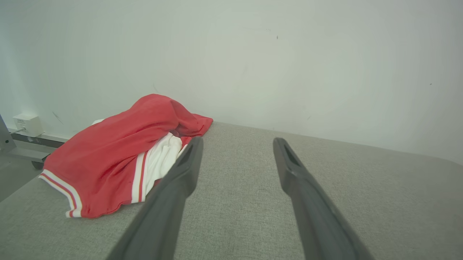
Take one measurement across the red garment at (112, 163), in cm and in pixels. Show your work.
Physical span ≈ 23.4 cm
Edge pixels: (67, 196), (187, 111)
Span in pixels = √((187 − 67)² + (196 − 111)²) = 147 px
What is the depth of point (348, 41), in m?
0.541
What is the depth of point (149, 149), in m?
0.281
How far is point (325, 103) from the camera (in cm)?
63.0
